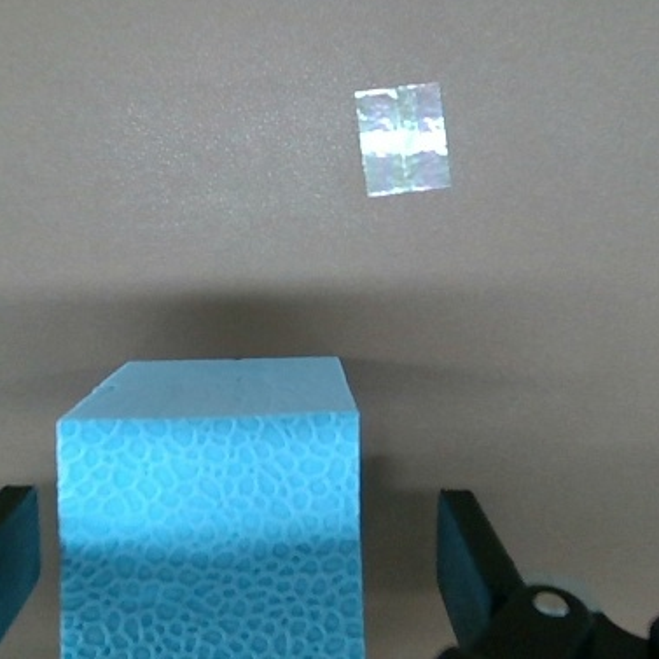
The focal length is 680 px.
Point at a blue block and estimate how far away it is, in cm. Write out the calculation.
Pixel: (210, 474)
Edge pixels: (60, 514), (357, 507)
Span in the image = sqrt((357 - 60)^2 + (514 - 507)^2) = 297 px
Actual span: about 5.7 cm
Depth = focal length * actual span / span in the image = 680 * 5.7 / 297 = 13.1 cm
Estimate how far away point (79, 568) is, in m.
0.128
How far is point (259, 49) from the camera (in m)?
0.187
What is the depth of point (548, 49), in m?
0.187
